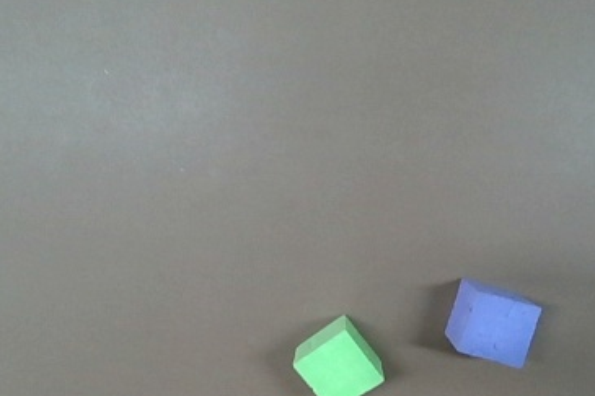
Please check if the green cube's width goes beyond 16 centimeters. Return a boolean. false
Camera distance of the green cube in centimeters? 57.4 centimeters
